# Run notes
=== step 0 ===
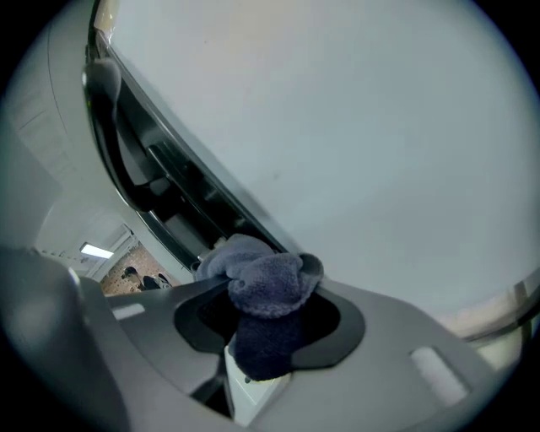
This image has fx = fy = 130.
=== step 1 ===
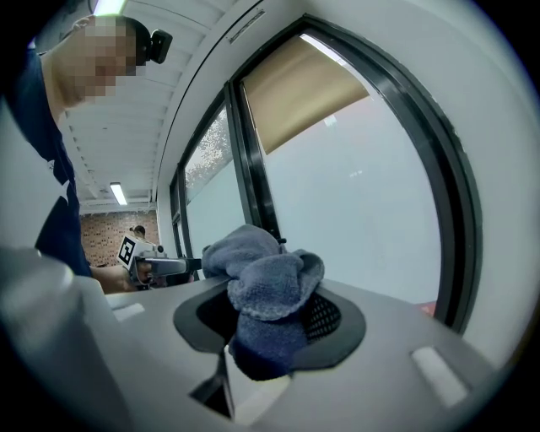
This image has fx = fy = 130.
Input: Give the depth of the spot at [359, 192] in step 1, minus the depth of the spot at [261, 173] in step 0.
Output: 32.4 cm
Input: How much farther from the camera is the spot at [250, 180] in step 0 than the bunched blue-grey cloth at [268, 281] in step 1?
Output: 2.4 cm
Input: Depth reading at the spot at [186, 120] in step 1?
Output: 119.3 cm
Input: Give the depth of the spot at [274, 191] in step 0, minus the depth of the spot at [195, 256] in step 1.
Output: -157.0 cm
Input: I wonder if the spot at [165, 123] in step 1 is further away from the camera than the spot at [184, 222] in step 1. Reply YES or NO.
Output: NO
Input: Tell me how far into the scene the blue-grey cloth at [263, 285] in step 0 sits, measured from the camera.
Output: 7.2 cm
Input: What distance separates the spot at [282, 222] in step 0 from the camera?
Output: 10.3 cm
